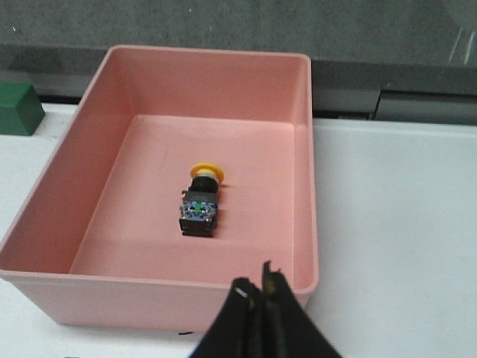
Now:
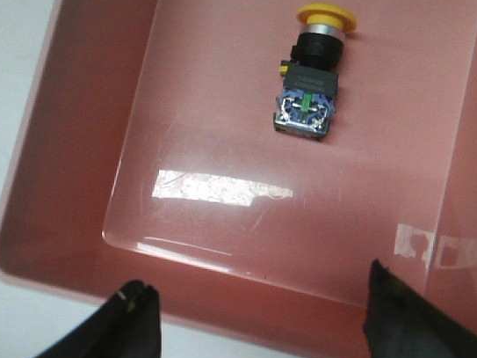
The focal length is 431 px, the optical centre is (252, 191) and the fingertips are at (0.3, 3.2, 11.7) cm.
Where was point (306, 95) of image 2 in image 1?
[198, 204]
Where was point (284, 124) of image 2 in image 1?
[185, 219]
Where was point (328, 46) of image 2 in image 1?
[209, 181]
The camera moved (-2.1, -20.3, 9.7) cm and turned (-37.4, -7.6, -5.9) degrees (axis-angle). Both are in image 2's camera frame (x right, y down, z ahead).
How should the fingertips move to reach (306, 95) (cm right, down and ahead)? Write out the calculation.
Same point in image 1: (198, 204)
Lens distortion: small
Corrected for the turn = (198, 204) rotated by (37.4, 7.6, 5.9) degrees = (268, -121)
Parallax in y = -121 - 95 = -216 px
Pixels from centre = -121 - 191 = -312 px
Depth = (focal length * move down - pixels from centre * move ahead) / parallax = (431 * (-20.3) - (-312) * 9.7) / (-216) = (-8749.3 - (-3026.4)) / (-216) = -5722.9 / (-216) = 26.5 cm
Right of the camera = (x - centre x) * depth / focal length = (306 - 252) * 26.5 / 431 = 3.3 cm
Down from the camera = (y - centre y) * depth / focal length = (95 - 191) * 26.5 / 431 = -5.9 cm
Offset = (right, down, depth) - fingertips = (3.3, -5.9, 26.5) - (0.3, 3.2, 11.7) = (3.0, -9.1, 14.8) cm
Would the fingertips close on that exact spot? no
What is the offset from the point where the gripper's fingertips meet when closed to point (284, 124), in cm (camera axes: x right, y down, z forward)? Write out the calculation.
Same point in image 1: (185, 219)
Lens distortion: small
Corrected for the turn = (185, 219) rotated by (37.4, 7.6, 5.9) degrees = (251, -100)
Parallax in y = -100 - 124 = -224 px
Pixels from centre = -100 - 191 = -291 px
Depth = (focal length * move down - pixels from centre * move ahead) / parallax = (431 * (-20.3) - (-291) * 9.7) / (-224) = (-8749.3 - (-2822.7)) / (-224) = -5926.6 / (-224) = 26.5 cm
Right of the camera = (x - centre x) * depth / focal length = (284 - 252) * 26.5 / 431 = 2.0 cm
Down from the camera = (y - centre y) * depth / focal length = (124 - 191) * 26.5 / 431 = -4.1 cm
Offset = (right, down, depth) - fingertips = (2.0, -4.1, 26.5) - (0.3, 3.2, 11.7) = (1.7, -7.3, 14.8) cm
Would the fingertips close on that exact spot? no
